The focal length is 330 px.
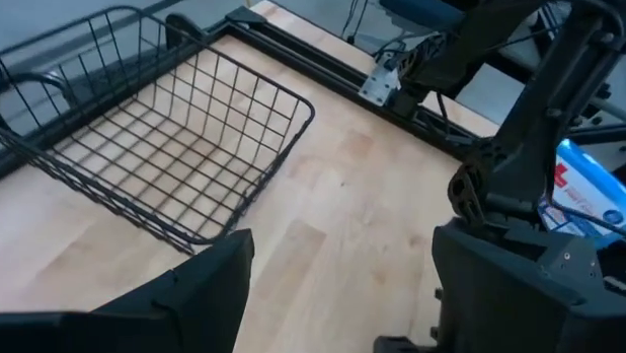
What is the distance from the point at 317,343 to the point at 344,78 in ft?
1.55

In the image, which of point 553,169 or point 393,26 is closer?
point 553,169

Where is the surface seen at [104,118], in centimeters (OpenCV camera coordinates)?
(-28.5, -8.0, 44.7)

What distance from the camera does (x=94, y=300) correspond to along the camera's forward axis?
1.057 ft

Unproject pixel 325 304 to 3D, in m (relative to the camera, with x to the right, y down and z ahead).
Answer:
(0.015, 0.151, 0.384)

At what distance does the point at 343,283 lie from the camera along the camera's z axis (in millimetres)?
407

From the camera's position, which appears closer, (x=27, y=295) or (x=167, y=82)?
(x=27, y=295)

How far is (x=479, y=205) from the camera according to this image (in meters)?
0.30

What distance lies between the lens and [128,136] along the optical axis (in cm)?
44.3

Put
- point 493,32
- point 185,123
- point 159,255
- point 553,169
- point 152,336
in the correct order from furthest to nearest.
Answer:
1. point 185,123
2. point 493,32
3. point 159,255
4. point 553,169
5. point 152,336

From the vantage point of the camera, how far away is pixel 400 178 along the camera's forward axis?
54.3 cm

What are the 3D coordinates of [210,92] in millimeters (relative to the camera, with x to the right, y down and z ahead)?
(-167, -136, 535)

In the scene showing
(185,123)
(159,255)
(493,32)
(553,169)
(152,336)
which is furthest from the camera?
(185,123)

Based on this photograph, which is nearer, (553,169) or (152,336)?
(152,336)

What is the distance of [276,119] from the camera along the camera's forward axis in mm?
543

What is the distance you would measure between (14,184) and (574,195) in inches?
28.85

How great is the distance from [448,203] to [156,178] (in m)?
0.44

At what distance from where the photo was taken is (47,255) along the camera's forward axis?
1.095ft

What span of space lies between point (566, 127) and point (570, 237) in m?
0.10

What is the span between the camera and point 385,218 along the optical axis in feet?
1.59

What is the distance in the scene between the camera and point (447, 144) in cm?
60.8

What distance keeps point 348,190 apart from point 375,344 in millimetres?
222

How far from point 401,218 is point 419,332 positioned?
160mm
